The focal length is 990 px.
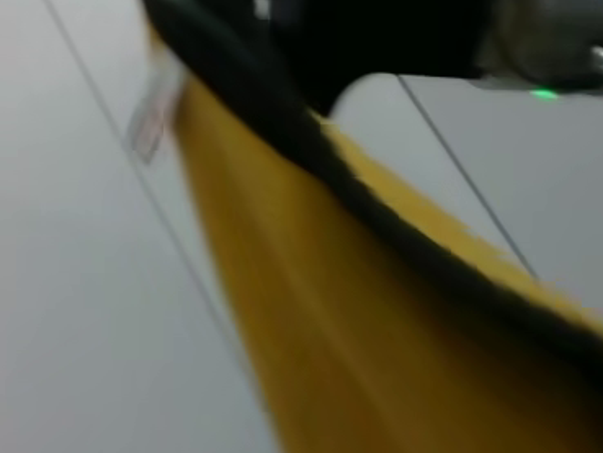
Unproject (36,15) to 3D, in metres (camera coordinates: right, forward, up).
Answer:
(-0.200, 0.770, 0.159)

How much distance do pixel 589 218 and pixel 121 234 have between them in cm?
42.2

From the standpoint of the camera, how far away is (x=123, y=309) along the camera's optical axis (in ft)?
2.037

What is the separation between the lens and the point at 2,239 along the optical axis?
607 millimetres

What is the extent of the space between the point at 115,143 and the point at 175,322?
0.516 feet

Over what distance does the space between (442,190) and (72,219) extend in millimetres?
375

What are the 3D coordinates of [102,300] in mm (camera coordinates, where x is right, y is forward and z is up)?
(-124, 617, -46)

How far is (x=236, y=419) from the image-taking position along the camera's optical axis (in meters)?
0.610

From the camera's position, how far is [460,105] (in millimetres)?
946

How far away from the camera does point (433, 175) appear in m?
0.907

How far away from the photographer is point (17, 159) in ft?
2.157

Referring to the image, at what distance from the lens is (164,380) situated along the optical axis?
600 mm

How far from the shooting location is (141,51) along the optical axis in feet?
2.659

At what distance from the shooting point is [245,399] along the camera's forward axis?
625 mm

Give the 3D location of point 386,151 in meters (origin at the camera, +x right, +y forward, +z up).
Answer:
(0.076, 0.897, 0.067)

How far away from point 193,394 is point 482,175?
1.402ft
